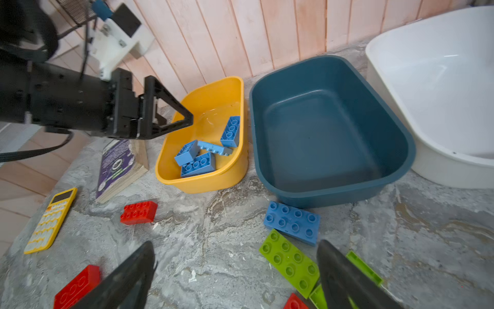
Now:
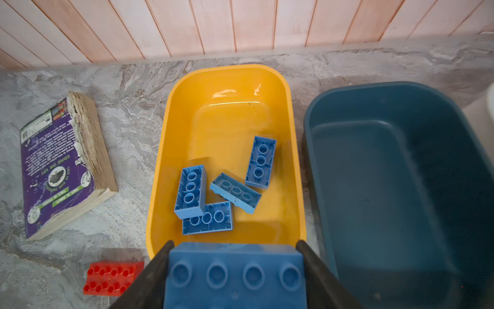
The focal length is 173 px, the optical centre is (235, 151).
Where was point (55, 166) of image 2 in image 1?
[117, 160]
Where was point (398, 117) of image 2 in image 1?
[325, 83]
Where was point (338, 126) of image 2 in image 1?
[289, 101]
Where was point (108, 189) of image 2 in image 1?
[143, 166]
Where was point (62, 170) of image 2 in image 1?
[120, 160]
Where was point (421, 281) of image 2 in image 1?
[349, 179]
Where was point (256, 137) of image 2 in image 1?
[230, 117]
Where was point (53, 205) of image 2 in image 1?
[113, 178]
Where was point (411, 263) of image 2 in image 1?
[342, 169]
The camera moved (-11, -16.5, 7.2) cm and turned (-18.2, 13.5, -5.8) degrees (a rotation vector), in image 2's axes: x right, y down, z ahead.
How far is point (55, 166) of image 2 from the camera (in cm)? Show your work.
Match in image 1: (117, 160)
Lens distortion: small
Corrected for the turn = (117, 160) rotated by (18.2, -13.5, 5.8) degrees = (38, 81)
Disparity in y = 81 - 166 = -85 px
Pixels from centre = 81 - 151 = -70 px
Depth = (focal length * move down - pixels from centre * move ahead) / disparity = (173 * (-16.5) - (-70) * 7.2) / (-85) = (-2854.5 - (-504)) / (-85) = -2350.5 / (-85) = 27.7 cm
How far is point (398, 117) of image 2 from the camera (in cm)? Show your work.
Match in image 1: (325, 83)
Lens distortion: small
Corrected for the turn = (325, 83) rotated by (18.2, -13.5, 5.8) degrees = (299, 29)
Disparity in x = 299 - 398 = -99 px
Pixels from centre = 299 - 235 = 64 px
Depth = (focal length * move right - pixels from centre * move ahead) / disparity = (173 * (-11) - 64 * 7.2) / (-99) = (-1903 - 460.8) / (-99) = -2363.8 / (-99) = 23.9 cm
